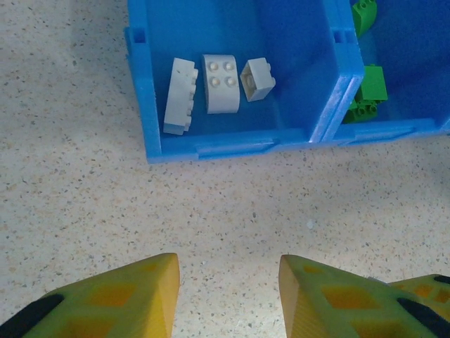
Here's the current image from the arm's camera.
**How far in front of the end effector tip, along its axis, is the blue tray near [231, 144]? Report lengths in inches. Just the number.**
5.8

